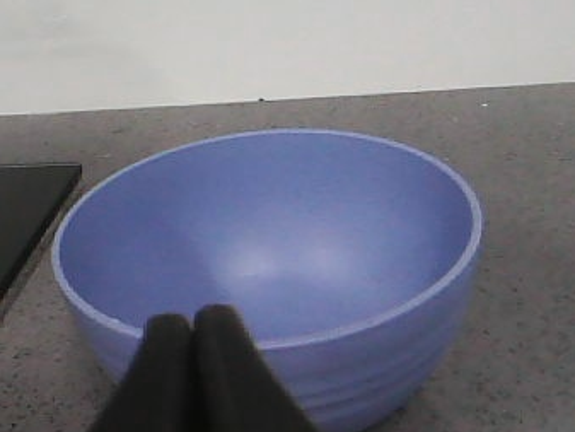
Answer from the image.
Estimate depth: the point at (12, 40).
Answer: 57 cm
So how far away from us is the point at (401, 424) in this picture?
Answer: 31 cm
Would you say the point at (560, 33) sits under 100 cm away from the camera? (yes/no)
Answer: Yes
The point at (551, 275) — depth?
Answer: 38 cm
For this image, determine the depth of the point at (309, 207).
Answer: 35 cm
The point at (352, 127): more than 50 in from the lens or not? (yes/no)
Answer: No
